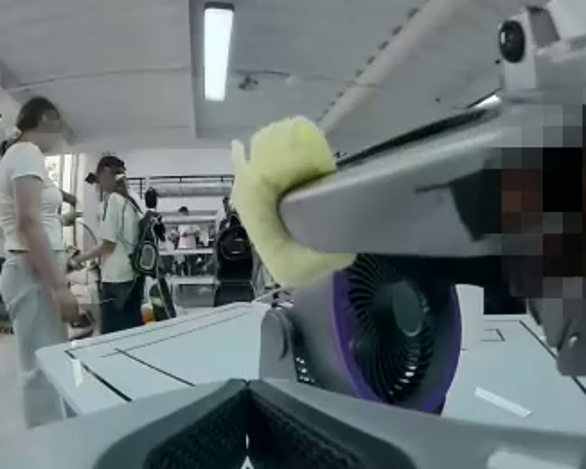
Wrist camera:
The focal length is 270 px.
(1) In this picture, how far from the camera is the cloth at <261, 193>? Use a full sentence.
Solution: In camera coordinates, the cloth at <261, 193> has a depth of 11cm.
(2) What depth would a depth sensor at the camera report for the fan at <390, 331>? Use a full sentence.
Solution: The range from the camera to the fan at <390, 331> is 18cm.
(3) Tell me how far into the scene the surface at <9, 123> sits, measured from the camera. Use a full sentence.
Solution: Seen from the camera, the surface at <9, 123> lies at a depth of 235cm.
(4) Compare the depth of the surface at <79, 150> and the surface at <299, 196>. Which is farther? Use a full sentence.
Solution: Comparing the surface at <79, 150> with the surface at <299, 196>, the object at greater depth is the surface at <79, 150>.
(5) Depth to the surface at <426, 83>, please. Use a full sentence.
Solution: The estimated depth of the surface at <426, 83> from the camera is 309cm.
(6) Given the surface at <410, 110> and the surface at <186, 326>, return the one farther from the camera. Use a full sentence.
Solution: Of the two, the surface at <410, 110> and the surface at <186, 326>, the farther is the surface at <410, 110>.
